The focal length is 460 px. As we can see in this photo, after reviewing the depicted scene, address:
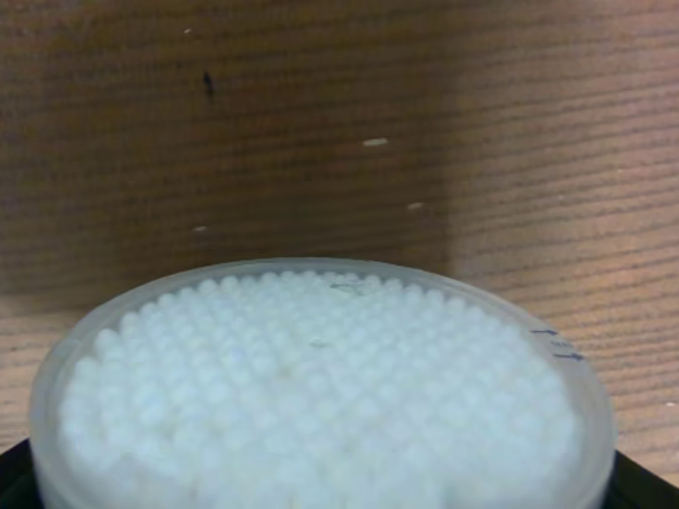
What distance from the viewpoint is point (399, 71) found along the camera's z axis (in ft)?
0.33

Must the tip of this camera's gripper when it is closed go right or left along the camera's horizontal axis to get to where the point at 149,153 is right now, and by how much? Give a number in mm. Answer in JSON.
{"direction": "left", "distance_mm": 33}

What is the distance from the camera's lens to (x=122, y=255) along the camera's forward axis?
0.10 meters

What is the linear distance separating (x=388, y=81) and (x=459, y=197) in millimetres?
32

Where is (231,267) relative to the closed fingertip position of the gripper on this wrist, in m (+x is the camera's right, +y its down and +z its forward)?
(-0.017, -0.031, 0.009)

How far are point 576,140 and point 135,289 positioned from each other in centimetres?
10.9

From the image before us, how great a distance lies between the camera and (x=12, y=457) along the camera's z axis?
62 mm

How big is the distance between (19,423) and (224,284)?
0.07 m

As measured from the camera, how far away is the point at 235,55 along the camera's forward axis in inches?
3.68

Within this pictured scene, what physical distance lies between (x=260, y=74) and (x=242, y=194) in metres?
0.03

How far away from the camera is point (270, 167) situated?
0.335ft

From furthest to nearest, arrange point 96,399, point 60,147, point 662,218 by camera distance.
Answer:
point 662,218, point 60,147, point 96,399

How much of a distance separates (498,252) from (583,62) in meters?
0.05

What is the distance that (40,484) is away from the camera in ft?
0.20

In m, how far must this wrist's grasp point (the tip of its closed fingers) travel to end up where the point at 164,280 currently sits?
0.04

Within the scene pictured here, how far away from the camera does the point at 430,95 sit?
0.10 metres

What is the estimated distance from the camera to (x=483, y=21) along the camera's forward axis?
0.328 ft

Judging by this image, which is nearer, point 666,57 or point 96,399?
point 96,399

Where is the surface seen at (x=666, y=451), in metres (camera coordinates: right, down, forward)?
(0.103, 0.062, 0.152)

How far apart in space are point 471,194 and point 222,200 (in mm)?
59

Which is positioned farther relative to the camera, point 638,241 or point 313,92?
point 638,241

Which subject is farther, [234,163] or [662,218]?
[662,218]

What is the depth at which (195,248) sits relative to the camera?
0.10 meters

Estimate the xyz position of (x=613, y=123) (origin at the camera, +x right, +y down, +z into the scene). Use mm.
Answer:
(64, -31, 113)

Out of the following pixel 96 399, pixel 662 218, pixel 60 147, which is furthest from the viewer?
pixel 662 218

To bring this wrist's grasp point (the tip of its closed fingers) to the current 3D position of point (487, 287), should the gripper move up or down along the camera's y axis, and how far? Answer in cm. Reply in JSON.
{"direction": "up", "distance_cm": 2.5}

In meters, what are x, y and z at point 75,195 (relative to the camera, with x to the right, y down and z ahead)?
(-0.058, -0.013, 0.097)
